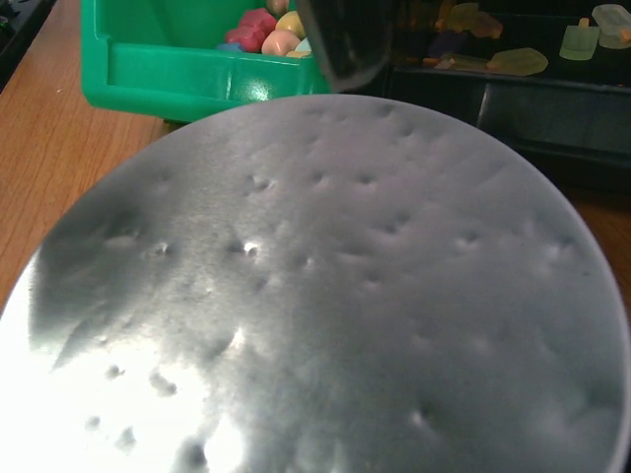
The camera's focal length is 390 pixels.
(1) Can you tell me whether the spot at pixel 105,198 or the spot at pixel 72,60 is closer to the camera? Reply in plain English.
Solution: The nearer to the camera, of the spot at pixel 105,198 and the spot at pixel 72,60, is the spot at pixel 105,198.
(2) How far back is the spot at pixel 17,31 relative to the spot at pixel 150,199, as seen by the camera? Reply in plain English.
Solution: Along the viewing axis, the spot at pixel 17,31 lies beyond the spot at pixel 150,199 by 9.3 inches.
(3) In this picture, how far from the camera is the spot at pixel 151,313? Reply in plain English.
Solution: The spot at pixel 151,313 sits 2.0 inches from the camera.
